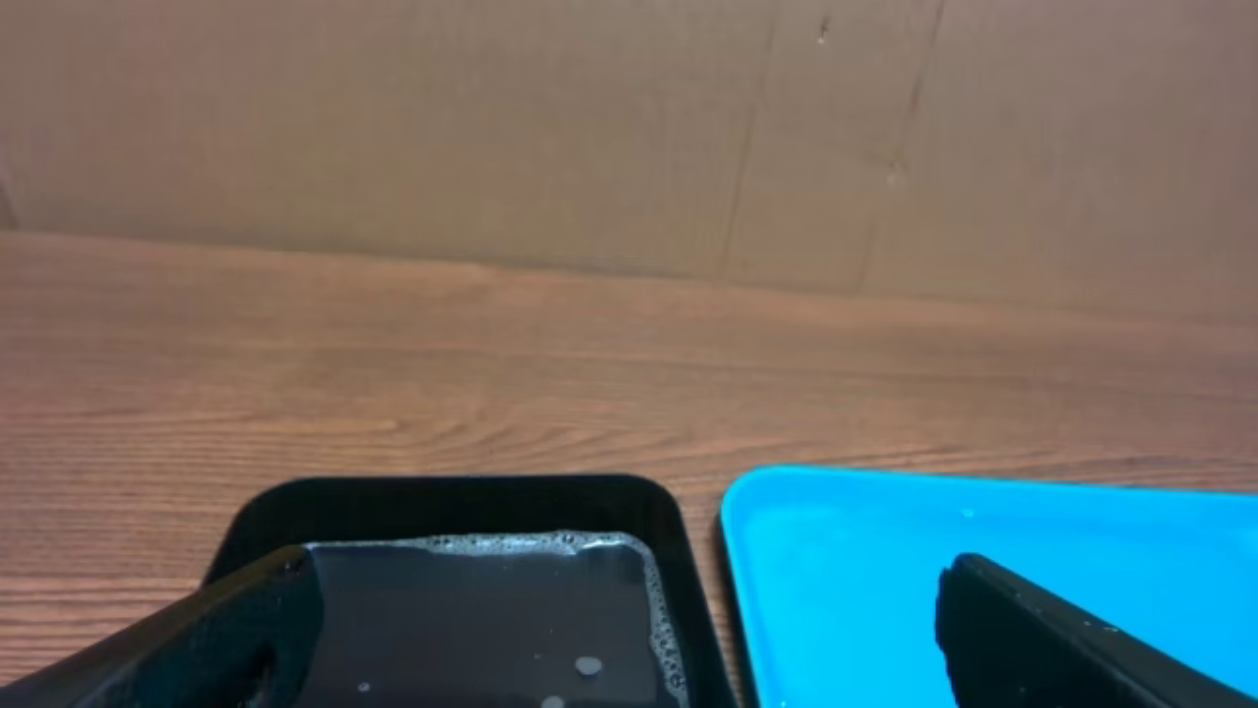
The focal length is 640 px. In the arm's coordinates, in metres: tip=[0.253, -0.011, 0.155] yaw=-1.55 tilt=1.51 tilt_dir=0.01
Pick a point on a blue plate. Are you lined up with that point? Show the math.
Blue plate: at (846, 537)
Where the gripper would land if it went straight down: below the picture
Offset right in the picture ≈ 0.138 m
Offset up in the picture ≈ 0.184 m
Picture right, in the arm's axes = (cos(yaw), sin(yaw)) = (cos(-1.55), sin(-1.55)) = (0.021, -1.000)
Picture up, in the arm's axes = (-sin(yaw), cos(yaw)) = (1.000, 0.021)
Move = offset right × picture right + offset up × picture up = 0.138 × (0.021, -1.000) + 0.184 × (1.000, 0.021) = (0.187, -0.134) m
New position = tip + move = (0.253, -0.011) + (0.187, -0.134) = (0.440, -0.145) m
Distance to move = √(0.187² + (-0.134)²) = 0.230 m
Lined up (within 0.02 m)? 0.230 ≥ 0.02, so no
